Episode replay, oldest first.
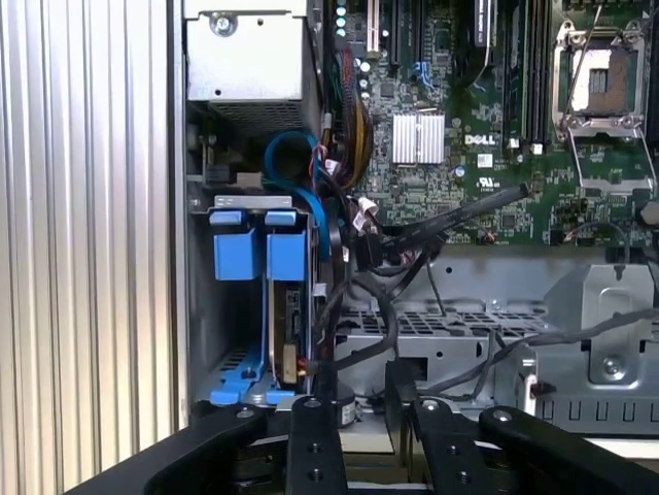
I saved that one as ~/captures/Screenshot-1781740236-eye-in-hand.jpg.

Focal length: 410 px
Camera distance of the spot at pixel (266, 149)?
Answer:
318 millimetres.
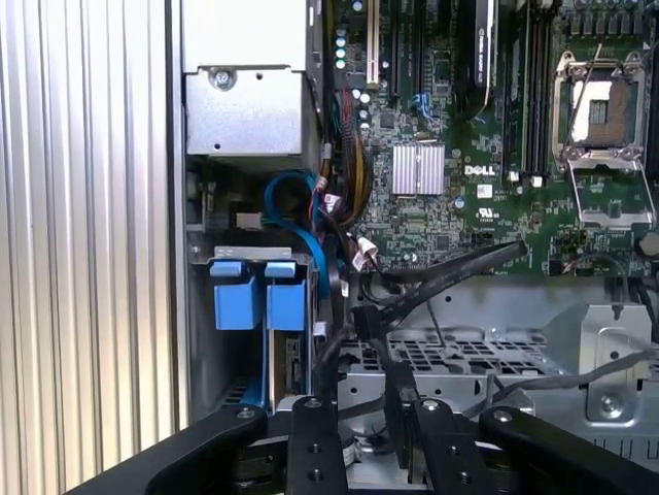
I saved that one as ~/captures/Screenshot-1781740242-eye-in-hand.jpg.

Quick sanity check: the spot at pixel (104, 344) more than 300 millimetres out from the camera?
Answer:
Yes.
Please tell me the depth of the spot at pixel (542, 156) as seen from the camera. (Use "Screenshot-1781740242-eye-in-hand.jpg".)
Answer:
343 millimetres.
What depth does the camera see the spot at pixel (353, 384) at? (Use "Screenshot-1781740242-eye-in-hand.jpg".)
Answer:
293 millimetres.
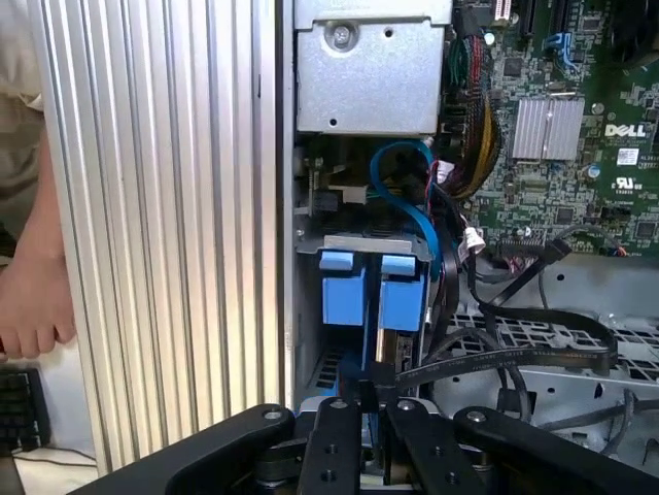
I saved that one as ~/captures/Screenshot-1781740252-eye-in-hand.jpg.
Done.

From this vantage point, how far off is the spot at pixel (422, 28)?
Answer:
166 millimetres.
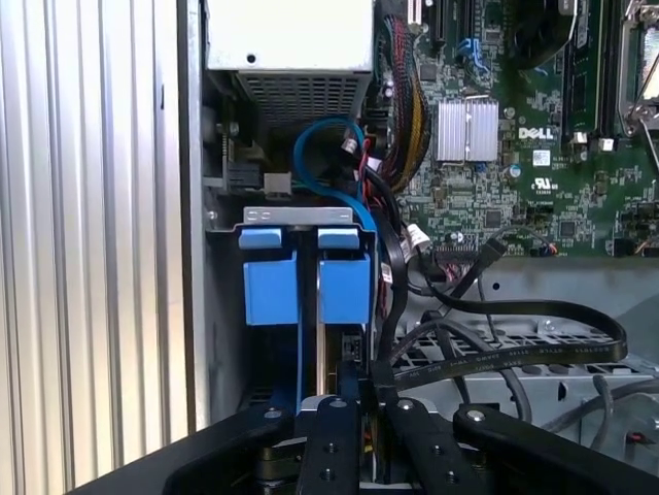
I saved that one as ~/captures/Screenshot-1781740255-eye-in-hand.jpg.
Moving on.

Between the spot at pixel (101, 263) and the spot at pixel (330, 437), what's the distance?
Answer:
283 millimetres.
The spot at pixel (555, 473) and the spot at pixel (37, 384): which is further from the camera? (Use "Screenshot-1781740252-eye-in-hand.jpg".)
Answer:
The spot at pixel (37, 384).
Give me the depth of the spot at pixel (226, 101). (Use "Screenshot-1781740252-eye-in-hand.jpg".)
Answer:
354 millimetres.
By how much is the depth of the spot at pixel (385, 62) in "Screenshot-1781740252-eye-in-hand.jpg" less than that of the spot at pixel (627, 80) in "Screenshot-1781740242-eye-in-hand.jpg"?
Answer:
170 millimetres.
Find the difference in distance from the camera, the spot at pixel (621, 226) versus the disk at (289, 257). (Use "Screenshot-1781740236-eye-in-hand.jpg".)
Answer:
124 millimetres.
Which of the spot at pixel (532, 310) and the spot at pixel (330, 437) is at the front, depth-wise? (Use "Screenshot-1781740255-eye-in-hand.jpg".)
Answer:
The spot at pixel (330, 437).
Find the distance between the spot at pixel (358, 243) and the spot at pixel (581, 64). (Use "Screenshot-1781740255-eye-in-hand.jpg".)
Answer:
238 millimetres.
